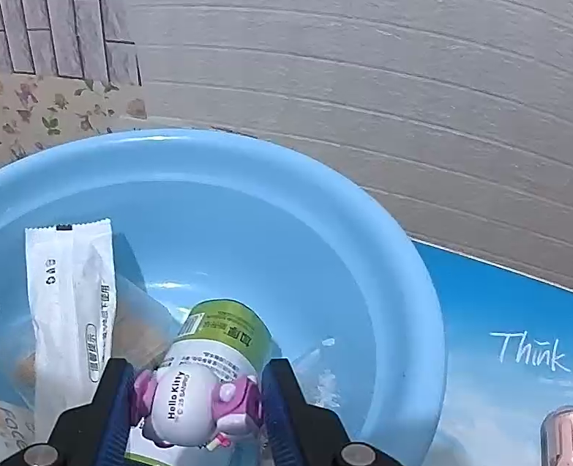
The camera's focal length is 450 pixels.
- Give me the depth of the spot at pixel <246, 231>.
- 257 millimetres
- How far away from the viewer does the spot at pixel <132, 392> sit?
- 107 millimetres
- How far into the scene is the spot at pixel <17, 322>, counting from the camera?
- 232 millimetres
- Find the distance between the spot at pixel <246, 231> and the spot at pixel <457, 390>.
- 160 millimetres
- What's the z-distance of the spot at pixel <468, 442> from the camera?
- 219 millimetres
- Could you work out the distance between the spot at pixel <235, 286> and the spot at pixel <132, 392>?
- 160 millimetres
